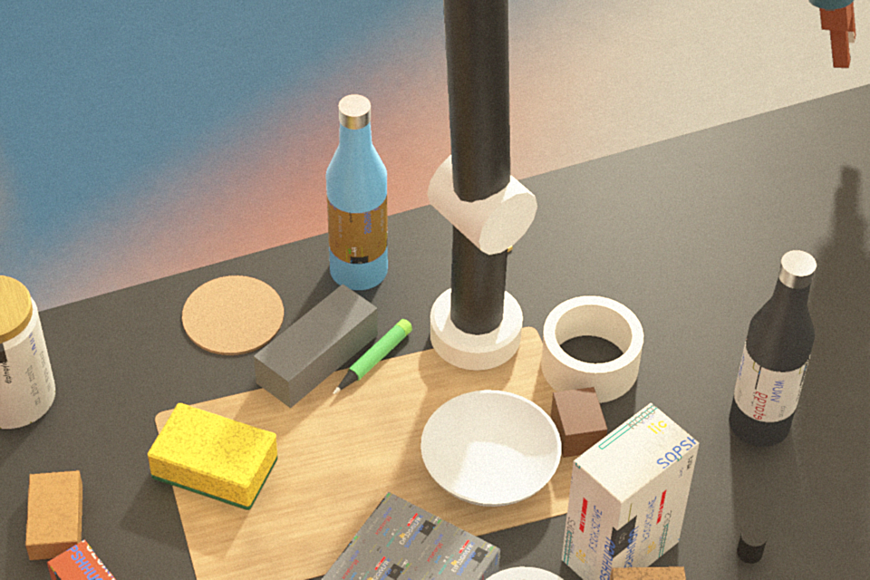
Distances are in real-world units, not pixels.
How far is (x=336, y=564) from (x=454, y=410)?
0.218 m

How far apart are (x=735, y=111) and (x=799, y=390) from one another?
1.677m

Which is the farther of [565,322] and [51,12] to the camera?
[51,12]

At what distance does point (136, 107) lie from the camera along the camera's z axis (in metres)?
3.296

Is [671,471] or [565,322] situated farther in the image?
[565,322]

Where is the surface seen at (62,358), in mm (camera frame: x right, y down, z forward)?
(-370, 68, 1806)

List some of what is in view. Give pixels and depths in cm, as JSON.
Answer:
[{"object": "sponge", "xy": [213, 456], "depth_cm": 168.0}, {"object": "bottle", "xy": [775, 357], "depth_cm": 164.6}]

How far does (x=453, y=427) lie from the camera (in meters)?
1.739

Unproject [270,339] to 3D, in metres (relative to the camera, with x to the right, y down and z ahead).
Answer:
(-0.165, 0.050, 1.823)

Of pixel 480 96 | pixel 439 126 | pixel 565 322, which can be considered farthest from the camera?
pixel 439 126

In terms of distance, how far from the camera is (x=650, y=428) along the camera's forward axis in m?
1.566

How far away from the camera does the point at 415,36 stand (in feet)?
11.266

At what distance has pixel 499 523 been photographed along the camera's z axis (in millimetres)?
1683

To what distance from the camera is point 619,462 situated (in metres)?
1.542

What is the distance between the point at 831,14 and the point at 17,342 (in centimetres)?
88.5

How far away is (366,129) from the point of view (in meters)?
1.727

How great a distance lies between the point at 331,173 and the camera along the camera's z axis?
1771 millimetres

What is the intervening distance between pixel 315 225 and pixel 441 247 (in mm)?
1219
